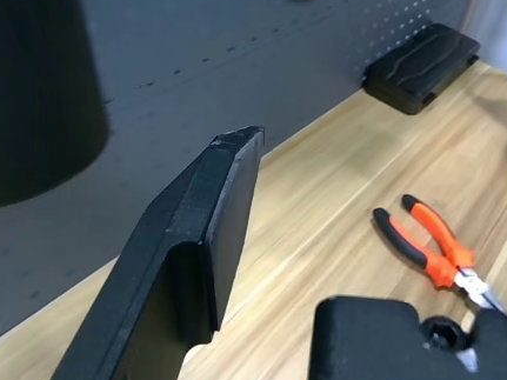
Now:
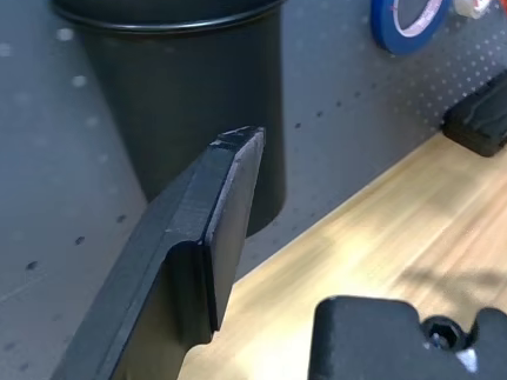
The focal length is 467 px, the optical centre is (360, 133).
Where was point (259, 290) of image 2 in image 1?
hidden
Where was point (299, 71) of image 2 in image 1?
[171, 0]
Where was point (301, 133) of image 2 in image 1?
[183, 81]
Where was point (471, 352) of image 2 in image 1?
on the gripper
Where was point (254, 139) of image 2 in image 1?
on the gripper
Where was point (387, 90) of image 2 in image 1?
[294, 35]
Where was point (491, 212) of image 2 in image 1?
[413, 172]
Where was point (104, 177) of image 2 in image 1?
out of view
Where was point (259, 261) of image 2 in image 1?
hidden
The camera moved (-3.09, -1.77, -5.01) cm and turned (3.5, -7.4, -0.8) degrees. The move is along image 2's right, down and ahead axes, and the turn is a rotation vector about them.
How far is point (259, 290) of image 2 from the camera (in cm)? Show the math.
Match in image 1: hidden, so can't triangulate
Depth by eye: about 41.2 cm
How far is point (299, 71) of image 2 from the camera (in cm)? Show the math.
Match in image 1: (171, 0)
Lens distortion: small
With the camera's turn undone = (171, 0) rotated by (-3.5, 7.4, 0.8) degrees = (242, 33)
Disparity in x = 242 - 299 = -57 px
Pixels from centre = 242 - 360 = -118 px
Depth = (focal length * move right - pixels from centre * move ahead) / disparity = (467 * (-3.09) - (-118) * (-5.01)) / (-57) = (-1443.03 - 591.18) / (-57) = -2034.21 / (-57) = 35.7 cm
